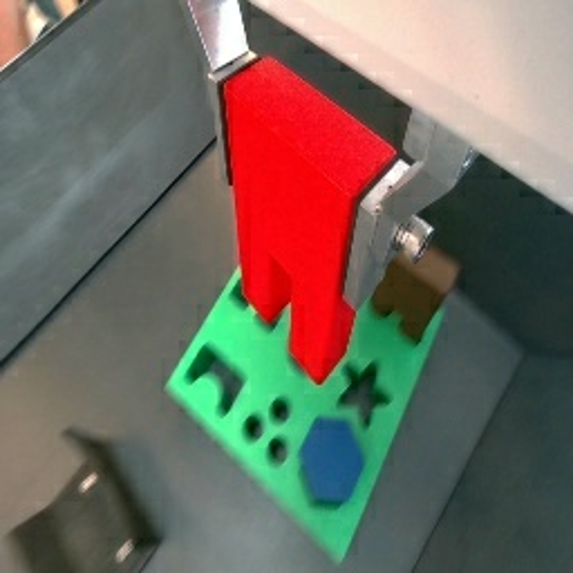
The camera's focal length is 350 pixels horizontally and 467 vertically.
Between the spot at pixel (182, 518) and the spot at pixel (59, 88), how much farther out is the latter? No need to be exact.
=> approximately 78 mm
Between the spot at pixel (522, 224) and the spot at pixel (480, 256), how much farther out is the latter? No need to be exact.
=> approximately 59 mm
How far does the camera sit from the spot at pixel (357, 498)? No need to be exact.
=> approximately 343 mm
The spot at pixel (207, 34) nearer to the lens than the spot at pixel (23, 536)? Write 1 for yes and 0 for no.
=> 1
How far would I have to move to get from the spot at pixel (207, 34) to the spot at pixel (59, 88) in a straight line? No need to be exact.
=> approximately 459 mm
